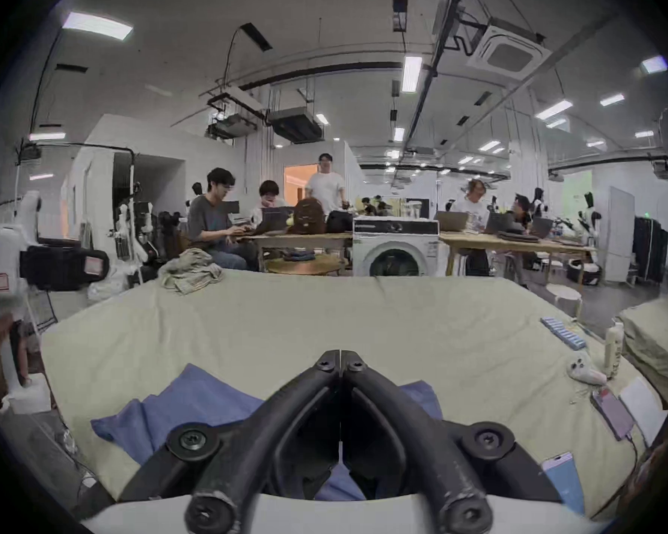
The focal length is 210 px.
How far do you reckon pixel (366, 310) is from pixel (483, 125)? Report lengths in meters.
8.42
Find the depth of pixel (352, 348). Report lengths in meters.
0.50
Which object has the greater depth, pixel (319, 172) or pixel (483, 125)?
pixel (483, 125)
